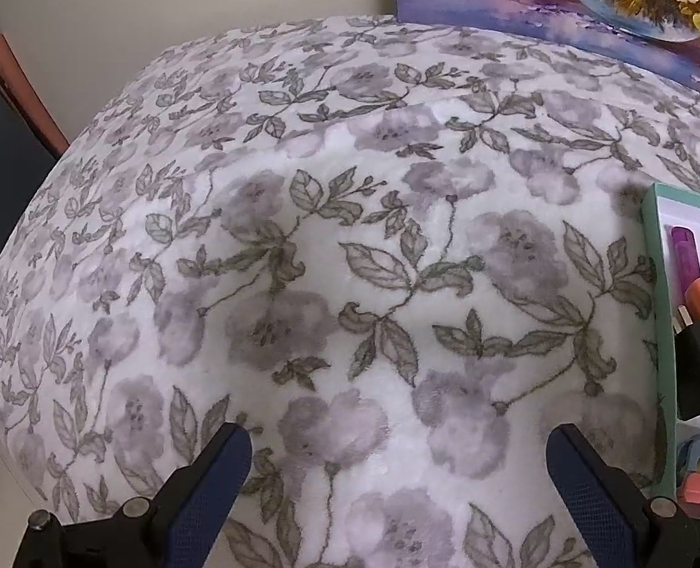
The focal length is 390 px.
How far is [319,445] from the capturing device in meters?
0.204

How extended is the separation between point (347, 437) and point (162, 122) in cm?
44.9

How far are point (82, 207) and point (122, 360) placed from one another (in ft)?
0.832

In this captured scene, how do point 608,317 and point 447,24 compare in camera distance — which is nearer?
point 608,317

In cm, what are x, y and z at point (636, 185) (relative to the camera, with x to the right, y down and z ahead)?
(22.5, -8.7, 23.9)

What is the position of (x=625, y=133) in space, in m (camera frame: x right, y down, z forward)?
(0.247, -0.149, 0.269)

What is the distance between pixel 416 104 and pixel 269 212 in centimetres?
15.7

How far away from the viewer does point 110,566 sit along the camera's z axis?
0.046 m

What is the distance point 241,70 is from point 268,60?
39 mm

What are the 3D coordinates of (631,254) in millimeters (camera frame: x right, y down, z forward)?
(195, -26, 216)

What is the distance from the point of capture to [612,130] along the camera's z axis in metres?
0.272

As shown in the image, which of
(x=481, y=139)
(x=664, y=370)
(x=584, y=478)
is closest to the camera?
(x=584, y=478)

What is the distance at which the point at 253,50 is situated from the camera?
47.6 cm

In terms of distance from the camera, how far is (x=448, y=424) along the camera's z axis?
0.637 feet

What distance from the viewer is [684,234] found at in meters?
0.200

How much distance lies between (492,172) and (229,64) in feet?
1.366

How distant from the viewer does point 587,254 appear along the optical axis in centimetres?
22.4

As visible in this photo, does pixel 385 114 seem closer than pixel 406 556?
No

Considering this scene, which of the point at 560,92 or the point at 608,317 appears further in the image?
the point at 560,92

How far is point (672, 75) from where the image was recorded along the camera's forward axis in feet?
0.980

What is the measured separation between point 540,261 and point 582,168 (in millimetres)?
104

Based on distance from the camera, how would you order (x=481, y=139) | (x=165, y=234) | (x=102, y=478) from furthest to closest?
(x=165, y=234) > (x=481, y=139) > (x=102, y=478)

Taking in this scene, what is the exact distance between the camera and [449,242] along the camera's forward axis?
24.9cm
